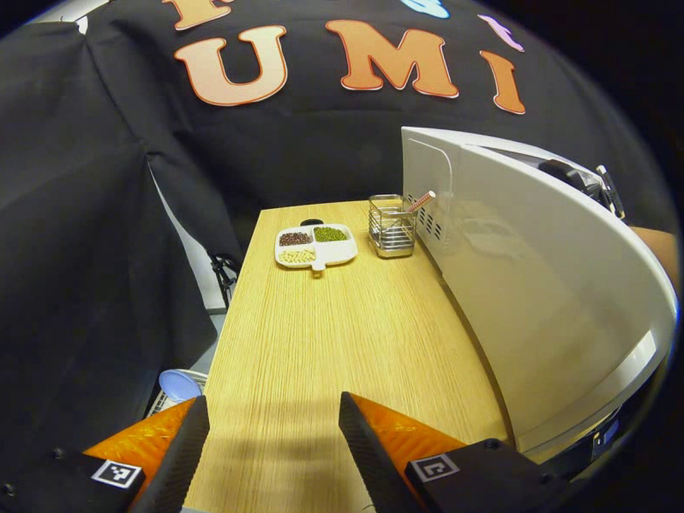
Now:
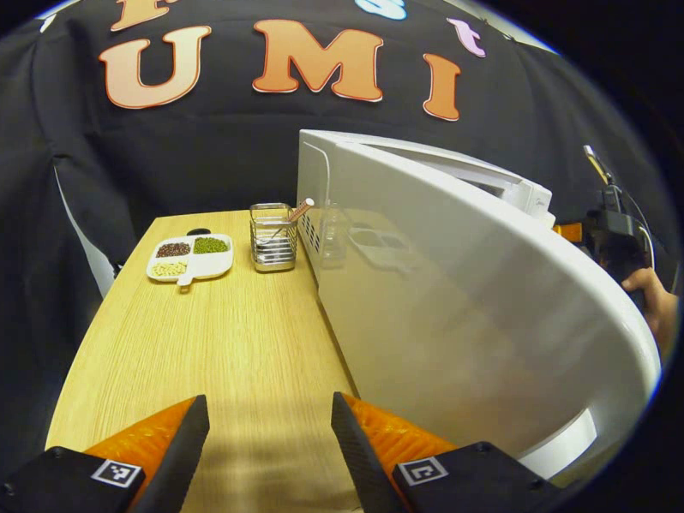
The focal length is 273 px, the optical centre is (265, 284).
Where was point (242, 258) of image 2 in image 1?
[362, 245]
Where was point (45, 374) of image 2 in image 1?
[144, 365]
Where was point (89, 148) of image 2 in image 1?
[181, 145]
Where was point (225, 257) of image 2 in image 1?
[348, 245]
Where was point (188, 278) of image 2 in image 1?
[320, 264]
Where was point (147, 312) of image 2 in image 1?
[285, 296]
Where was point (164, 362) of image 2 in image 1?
[316, 341]
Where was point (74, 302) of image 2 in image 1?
[173, 293]
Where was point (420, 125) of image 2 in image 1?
[494, 119]
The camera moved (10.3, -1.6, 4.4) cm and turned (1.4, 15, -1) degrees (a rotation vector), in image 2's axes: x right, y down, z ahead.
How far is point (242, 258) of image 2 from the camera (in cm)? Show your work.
In image 1: (362, 245)
Lens distortion: too large to triangulate
Depth by eye ≈ 53.7 cm
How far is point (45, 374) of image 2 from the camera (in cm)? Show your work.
In image 1: (144, 365)
Lens distortion: too large to triangulate
Depth by eye ≈ 57.7 cm
